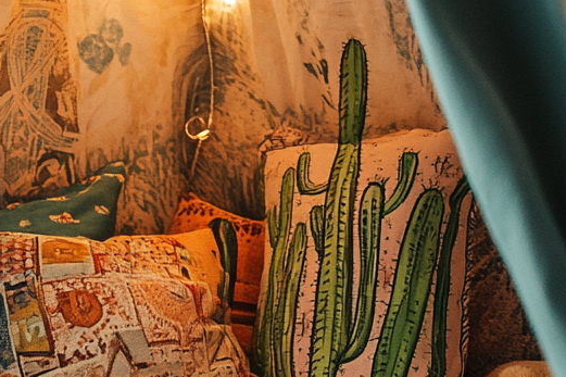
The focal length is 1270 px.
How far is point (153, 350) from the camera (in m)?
1.58
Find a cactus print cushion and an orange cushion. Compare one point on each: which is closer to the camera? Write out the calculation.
Cactus print cushion: at (367, 279), depth ≈ 169.0 cm
Orange cushion: at (242, 258), depth ≈ 186.5 cm
Comparison: 169.0 < 186.5
Closer: cactus print cushion
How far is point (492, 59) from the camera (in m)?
1.02
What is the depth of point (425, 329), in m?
1.65
